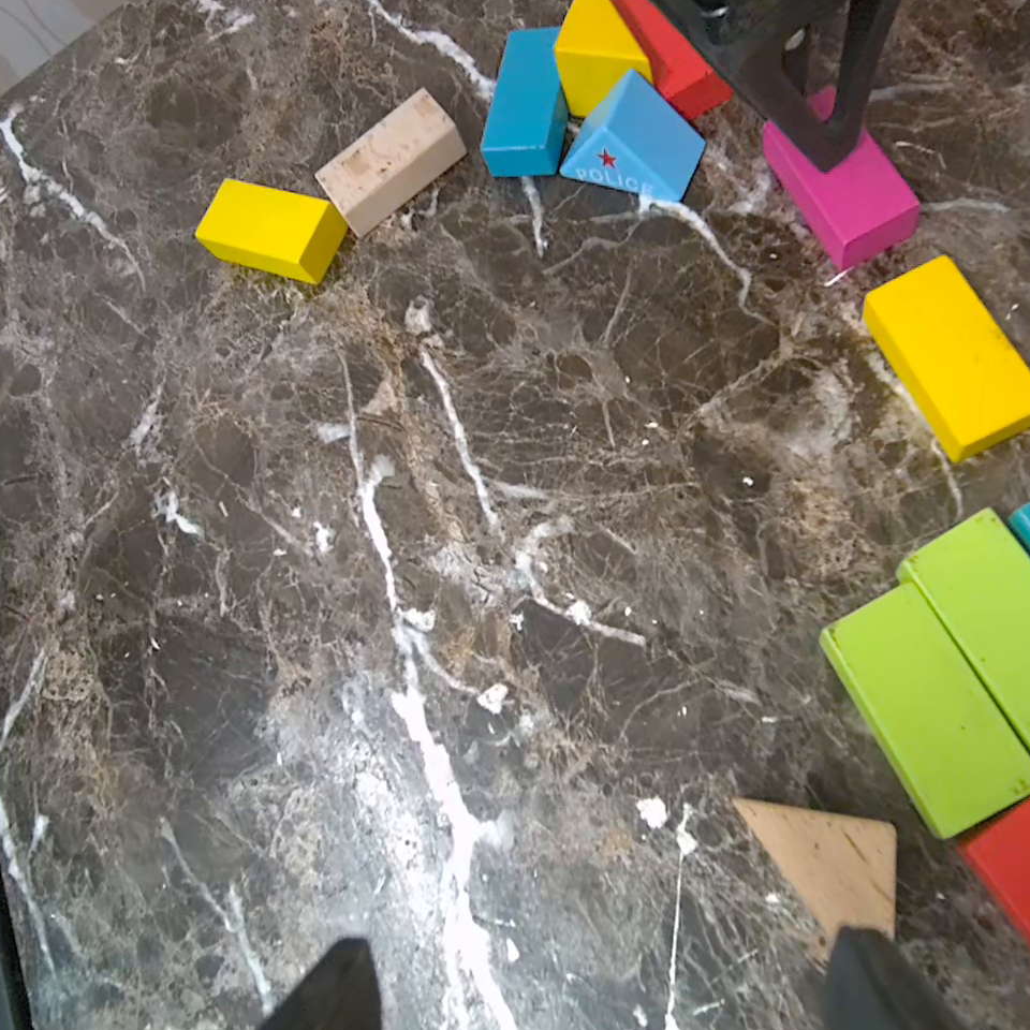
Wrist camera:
**Question:** Give me the direct distance from the wood brick near (x=393, y=161) to the blue wedge near (x=631, y=142). A rough figure will do. Tell me briefly.
**Answer:** Around 4 inches.

**Question:** Which lies at the greater depth: the yellow brick near (x=273, y=231) or the bare-wood wedge near (x=830, y=857)? Tell me briefly.
**Answer:** It would be the yellow brick.

**Question:** what depth is the yellow wedge near (x=591, y=42) at
A rough figure will do. Tell me briefly.
**Answer:** Around 11 inches.

